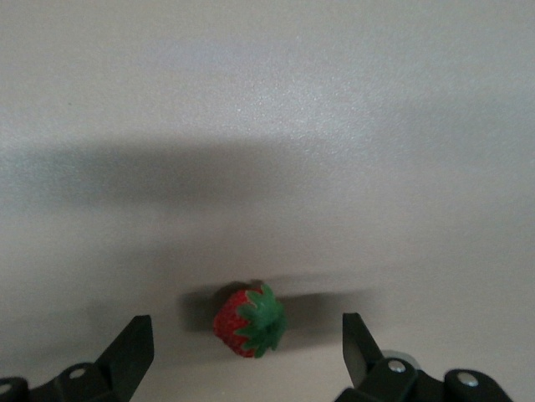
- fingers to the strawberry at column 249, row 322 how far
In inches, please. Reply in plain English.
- Straight-line range from the fingertips to the strawberry at column 249, row 322: 1.0 in.
